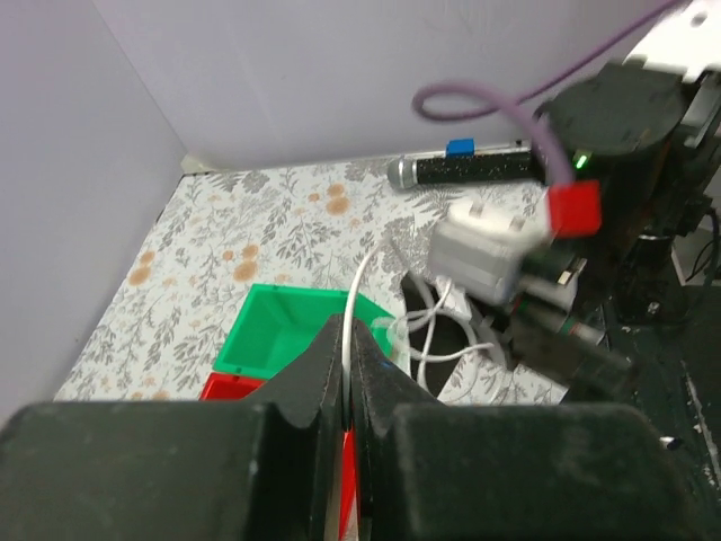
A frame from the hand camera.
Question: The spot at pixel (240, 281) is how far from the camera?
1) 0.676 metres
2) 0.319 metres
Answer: 1)

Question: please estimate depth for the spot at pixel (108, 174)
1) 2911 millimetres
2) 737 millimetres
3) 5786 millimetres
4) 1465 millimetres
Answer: 2)

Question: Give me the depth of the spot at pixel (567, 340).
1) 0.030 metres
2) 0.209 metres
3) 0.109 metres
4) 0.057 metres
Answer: 2)

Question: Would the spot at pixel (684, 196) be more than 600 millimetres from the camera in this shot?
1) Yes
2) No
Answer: 2)

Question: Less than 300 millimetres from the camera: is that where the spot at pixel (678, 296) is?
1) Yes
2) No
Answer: 2)

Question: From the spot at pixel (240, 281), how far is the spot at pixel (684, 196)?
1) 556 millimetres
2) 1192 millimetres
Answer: 1)

